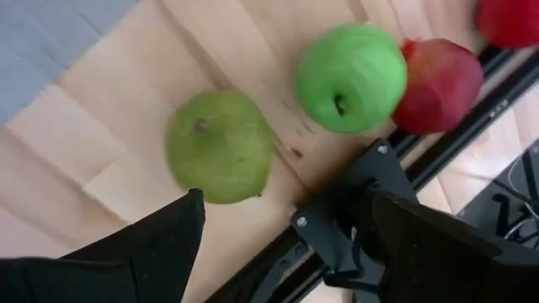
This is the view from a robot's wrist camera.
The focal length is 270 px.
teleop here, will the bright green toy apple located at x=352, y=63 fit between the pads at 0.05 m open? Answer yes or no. no
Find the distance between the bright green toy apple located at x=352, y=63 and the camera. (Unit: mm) Close to 182 mm.
